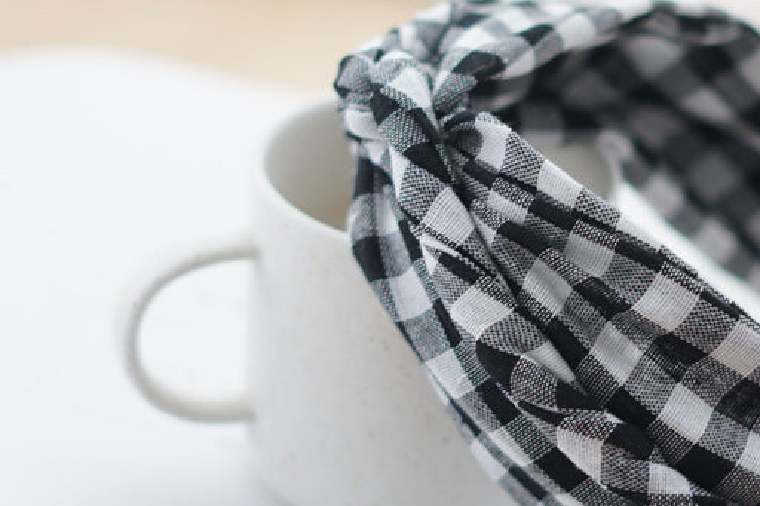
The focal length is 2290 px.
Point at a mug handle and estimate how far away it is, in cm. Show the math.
Location: (140, 306)
Edge pixels: (172, 414), (180, 244)
Span in the image = sqrt((180 - 172)**2 + (414 - 244)**2) = 170 px
Real span ~ 3.8 cm
Depth = focal length * real span / span in the image = 2290 * 3.8 / 170 = 51.2 cm
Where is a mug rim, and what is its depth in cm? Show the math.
Location: (333, 113)
Edge pixels: (259, 163), (621, 172)
Span in the image = sqrt((621 - 259)**2 + (172 - 163)**2) = 362 px
Real span ~ 8.4 cm
Depth = focal length * real span / span in the image = 2290 * 8.4 / 362 = 53.1 cm
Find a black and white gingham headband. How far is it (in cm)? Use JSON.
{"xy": [650, 330], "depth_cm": 46.5}
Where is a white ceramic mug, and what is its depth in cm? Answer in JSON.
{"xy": [333, 356], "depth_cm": 49.8}
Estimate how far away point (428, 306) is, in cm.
46.8
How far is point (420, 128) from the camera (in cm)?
47.1
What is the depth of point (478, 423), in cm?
46.7
